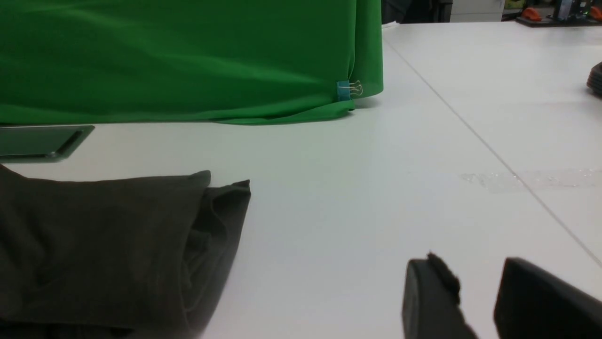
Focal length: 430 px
the spot at [477, 246] depth (from camera)	406 mm
farther target (the spot at [270, 212], the spot at [578, 261])	the spot at [270, 212]
depth of the spot at [196, 97]	659 mm
the spot at [464, 244] depth estimate	408 mm
the spot at [350, 108] distance to camera	675 mm
camera-to-spot at [198, 61] distance	637 mm
the spot at [578, 261] distance from the spot at [350, 108]	387 mm
line length the spot at [477, 246] to the spot at [270, 212]	211 mm
